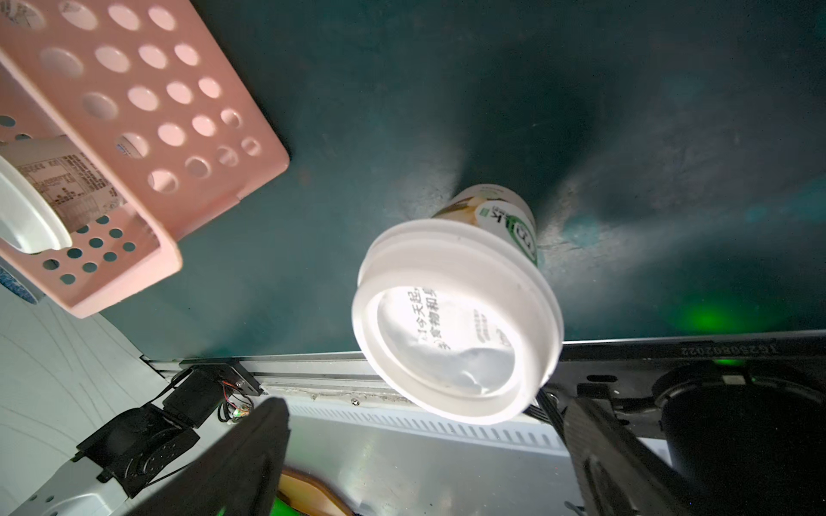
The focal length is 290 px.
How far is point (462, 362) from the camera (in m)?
0.10
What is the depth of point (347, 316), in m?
0.24
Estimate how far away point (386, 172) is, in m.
0.16
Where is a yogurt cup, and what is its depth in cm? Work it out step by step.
Position in the image: (457, 316)
Endpoints: (357, 340), (548, 286)
Apparent span = sqrt((548 - 357)^2 + (340 - 286)^2) = 198 px
Physical span: about 6.2 cm
Depth = focal length * physical span / apparent span = 290 * 6.2 / 198 = 9.1 cm
